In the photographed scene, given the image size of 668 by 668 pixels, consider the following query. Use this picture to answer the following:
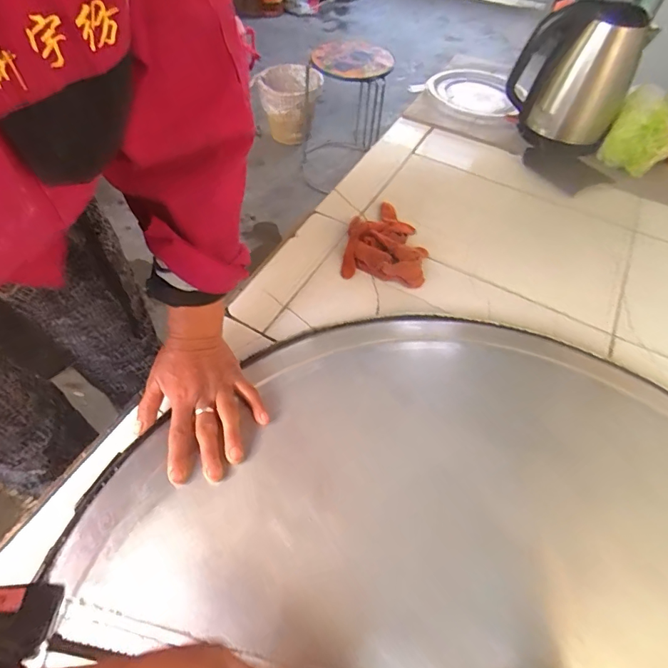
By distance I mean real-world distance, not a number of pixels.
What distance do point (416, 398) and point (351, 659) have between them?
233mm

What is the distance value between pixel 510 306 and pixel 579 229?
0.800ft

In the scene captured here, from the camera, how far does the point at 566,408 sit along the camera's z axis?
48.8 centimetres

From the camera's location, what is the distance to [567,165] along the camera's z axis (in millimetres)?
810

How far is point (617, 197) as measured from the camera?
78.0 centimetres

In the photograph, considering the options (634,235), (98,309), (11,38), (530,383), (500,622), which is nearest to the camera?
(11,38)

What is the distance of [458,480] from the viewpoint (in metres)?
0.405

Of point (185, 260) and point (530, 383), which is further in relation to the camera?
point (530, 383)

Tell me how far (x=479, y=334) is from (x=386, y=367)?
138mm

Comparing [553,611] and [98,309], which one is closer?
[553,611]

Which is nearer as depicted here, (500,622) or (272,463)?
(500,622)

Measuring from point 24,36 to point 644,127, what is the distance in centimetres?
90.7

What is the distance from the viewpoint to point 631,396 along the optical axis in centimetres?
52.1

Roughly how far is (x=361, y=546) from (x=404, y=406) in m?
0.143

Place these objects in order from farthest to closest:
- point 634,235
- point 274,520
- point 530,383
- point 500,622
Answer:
point 634,235 > point 530,383 > point 274,520 > point 500,622

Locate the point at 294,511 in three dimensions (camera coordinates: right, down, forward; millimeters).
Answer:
(-35, 156, 392)

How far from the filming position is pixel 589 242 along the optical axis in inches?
28.86

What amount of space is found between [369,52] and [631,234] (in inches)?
42.33

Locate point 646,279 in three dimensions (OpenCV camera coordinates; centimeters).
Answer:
(50.8, -9.0, 74.2)

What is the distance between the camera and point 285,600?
0.350 m

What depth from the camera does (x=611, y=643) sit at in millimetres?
327

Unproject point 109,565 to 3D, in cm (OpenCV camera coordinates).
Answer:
(-19.7, 20.2, 38.3)

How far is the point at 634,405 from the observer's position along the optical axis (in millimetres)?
513
